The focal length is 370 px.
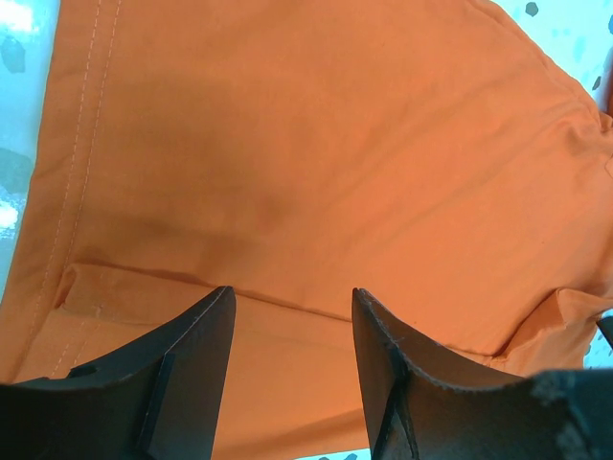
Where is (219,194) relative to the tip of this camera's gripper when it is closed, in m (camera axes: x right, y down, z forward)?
(-0.036, -0.043, 0.029)

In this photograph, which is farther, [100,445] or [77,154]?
[77,154]

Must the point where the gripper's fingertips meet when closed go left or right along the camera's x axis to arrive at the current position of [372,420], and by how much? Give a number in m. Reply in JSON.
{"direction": "right", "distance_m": 0.025}

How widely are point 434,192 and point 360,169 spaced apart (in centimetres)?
6.5

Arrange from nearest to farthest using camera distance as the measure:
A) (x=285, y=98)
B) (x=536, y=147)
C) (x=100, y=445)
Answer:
(x=100, y=445) < (x=285, y=98) < (x=536, y=147)

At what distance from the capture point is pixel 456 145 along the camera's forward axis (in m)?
0.24

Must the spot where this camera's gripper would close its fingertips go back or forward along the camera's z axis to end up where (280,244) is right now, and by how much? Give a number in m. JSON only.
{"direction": "forward", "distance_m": 0.055}

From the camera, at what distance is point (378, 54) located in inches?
7.66

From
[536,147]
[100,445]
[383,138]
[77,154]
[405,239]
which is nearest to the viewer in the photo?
[100,445]

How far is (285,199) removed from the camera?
0.641ft

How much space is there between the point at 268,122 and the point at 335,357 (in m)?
0.16

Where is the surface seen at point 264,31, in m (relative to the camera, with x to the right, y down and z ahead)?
(-0.021, -0.089, 0.164)

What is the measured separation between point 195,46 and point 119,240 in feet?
0.29

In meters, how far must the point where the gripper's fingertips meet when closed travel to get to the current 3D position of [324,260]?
0.07

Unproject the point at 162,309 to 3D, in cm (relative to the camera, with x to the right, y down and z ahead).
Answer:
(-6.8, 3.4, 16.9)

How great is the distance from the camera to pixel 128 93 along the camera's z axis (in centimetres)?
14.6

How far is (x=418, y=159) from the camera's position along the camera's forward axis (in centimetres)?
23.1

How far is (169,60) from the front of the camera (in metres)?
0.15

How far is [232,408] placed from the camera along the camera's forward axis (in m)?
0.22

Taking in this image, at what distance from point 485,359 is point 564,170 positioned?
187mm

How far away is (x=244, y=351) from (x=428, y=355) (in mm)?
150

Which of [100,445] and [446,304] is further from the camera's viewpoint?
[446,304]

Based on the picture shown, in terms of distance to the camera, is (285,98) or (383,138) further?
(383,138)

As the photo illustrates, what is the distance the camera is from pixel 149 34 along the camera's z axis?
14.3 centimetres

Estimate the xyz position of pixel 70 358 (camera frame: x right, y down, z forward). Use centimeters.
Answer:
(-10.8, 5.6, 16.5)

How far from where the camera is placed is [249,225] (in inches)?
7.48

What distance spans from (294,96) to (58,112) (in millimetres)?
98
